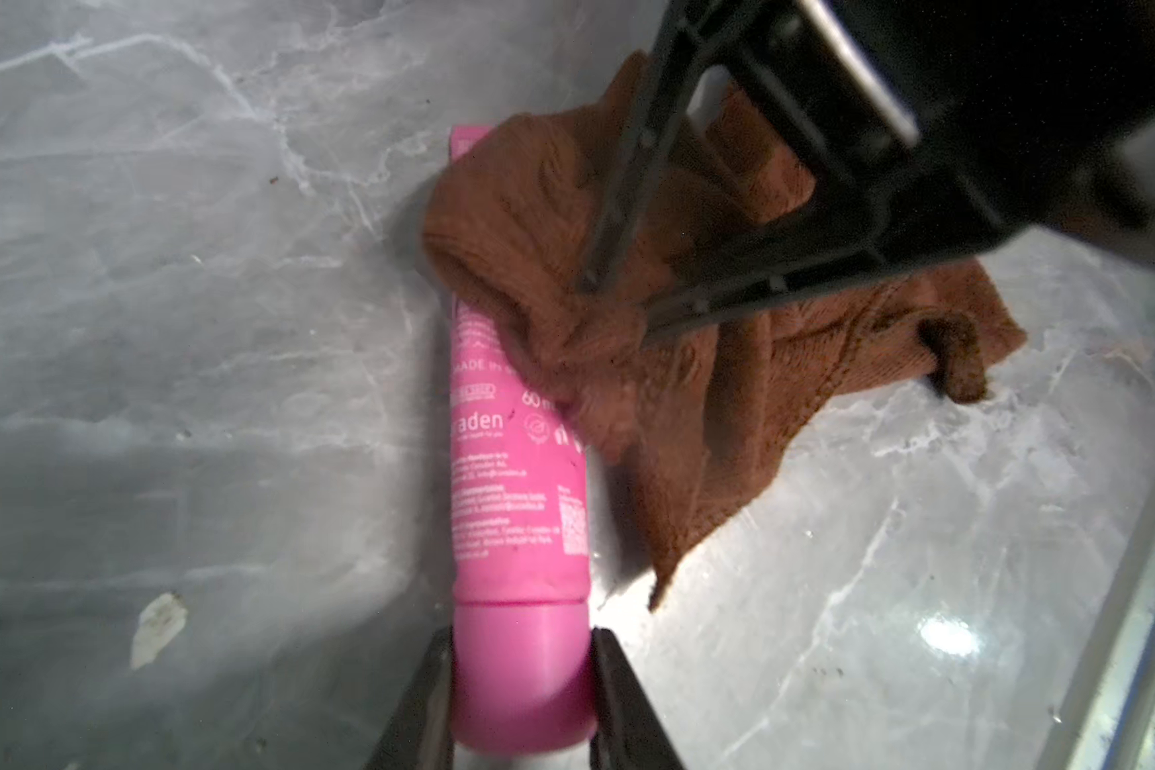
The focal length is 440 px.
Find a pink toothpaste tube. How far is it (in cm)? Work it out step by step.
Location: (515, 495)
Opposite edges: (451, 528), (588, 527)
Apparent size = √((588 − 451)² + (528 − 527)²) = 137 px
Physical size ≈ 2.9 cm
Depth = focal length × physical size ÷ apparent size = 440 × 2.9 ÷ 137 = 9.3 cm
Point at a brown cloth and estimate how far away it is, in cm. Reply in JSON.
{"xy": [709, 385], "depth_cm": 11.3}
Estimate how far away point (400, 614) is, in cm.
10.4
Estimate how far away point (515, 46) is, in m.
0.150
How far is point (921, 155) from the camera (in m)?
0.065
